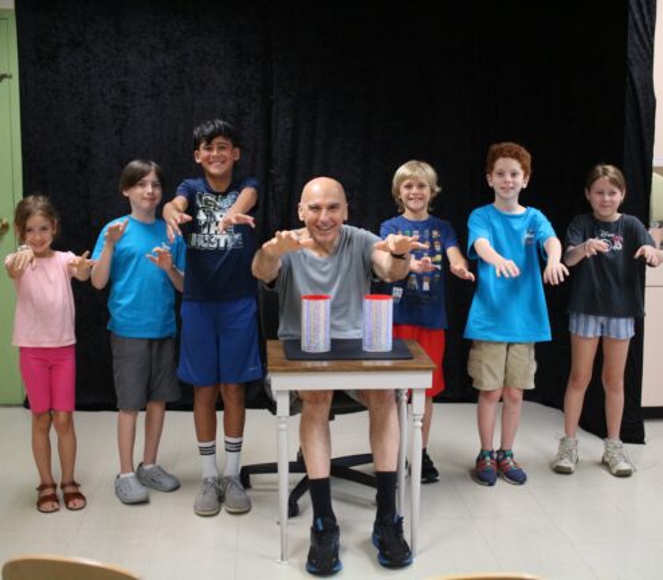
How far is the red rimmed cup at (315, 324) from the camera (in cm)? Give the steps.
Endpoints: (315, 294), (315, 353)
Real span ≈ 19.7 cm
Apparent span = 353 − 294 = 59 px
Focal length ≈ 760 px
Depth = focal length × real span ÷ apparent span = 760 × 19.7 ÷ 59 = 253.8 cm
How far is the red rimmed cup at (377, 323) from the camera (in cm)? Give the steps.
Endpoints: (376, 294), (376, 353)
Real span ≈ 19.6 cm
Apparent span = 353 − 294 = 59 px
Depth = focal length × real span ÷ apparent span = 760 × 19.6 ÷ 59 = 252.5 cm
